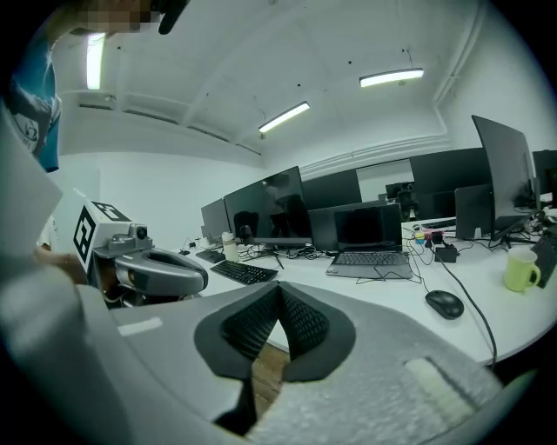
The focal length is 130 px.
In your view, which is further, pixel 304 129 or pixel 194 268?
pixel 304 129

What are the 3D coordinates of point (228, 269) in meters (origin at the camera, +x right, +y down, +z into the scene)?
(-0.263, 0.272, 0.649)

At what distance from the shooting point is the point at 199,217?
7.859 feet

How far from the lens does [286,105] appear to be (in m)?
2.404

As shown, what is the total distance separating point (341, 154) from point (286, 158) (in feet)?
5.190

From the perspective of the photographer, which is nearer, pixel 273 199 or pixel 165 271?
pixel 165 271

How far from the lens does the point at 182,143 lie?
223.3cm

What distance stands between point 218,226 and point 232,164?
2.745m

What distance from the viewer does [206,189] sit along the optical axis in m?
2.608

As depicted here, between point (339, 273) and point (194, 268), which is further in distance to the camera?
point (339, 273)

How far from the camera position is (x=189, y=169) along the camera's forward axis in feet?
7.672

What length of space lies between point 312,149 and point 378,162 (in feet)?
5.434

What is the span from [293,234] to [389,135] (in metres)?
3.256

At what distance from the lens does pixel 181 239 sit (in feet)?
6.691

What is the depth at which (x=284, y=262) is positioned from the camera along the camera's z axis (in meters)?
0.686

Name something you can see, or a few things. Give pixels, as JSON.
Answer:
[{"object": "green mug", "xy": [520, 271]}, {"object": "mouse", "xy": [444, 304]}]

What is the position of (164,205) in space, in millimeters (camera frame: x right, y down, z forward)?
(-1989, -234, 1893)

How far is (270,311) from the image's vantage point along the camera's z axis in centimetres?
8.6
